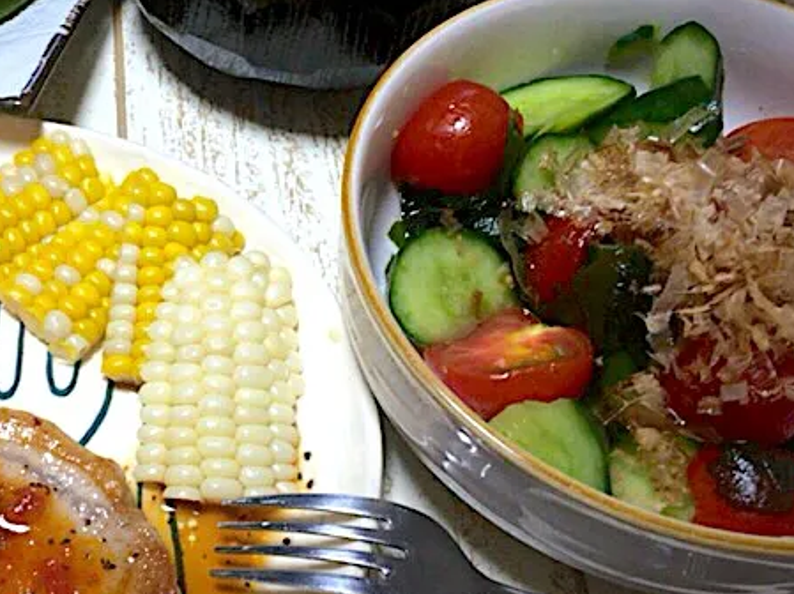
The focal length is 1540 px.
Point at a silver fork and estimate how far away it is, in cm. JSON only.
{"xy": [451, 575], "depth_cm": 37.0}
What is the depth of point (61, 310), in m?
0.430
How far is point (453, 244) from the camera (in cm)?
39.9
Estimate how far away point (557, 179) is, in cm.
40.4
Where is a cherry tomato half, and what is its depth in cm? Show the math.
Pixel: (513, 363)
Edges: (430, 366), (593, 357)
Size in pixels = √((593 - 430)² + (366 - 357)²) = 163 px
Physical size ≈ 3.9 cm
Distance = focal length × physical size / size in pixels = 1540 × 3.9 / 163 = 36.8 cm
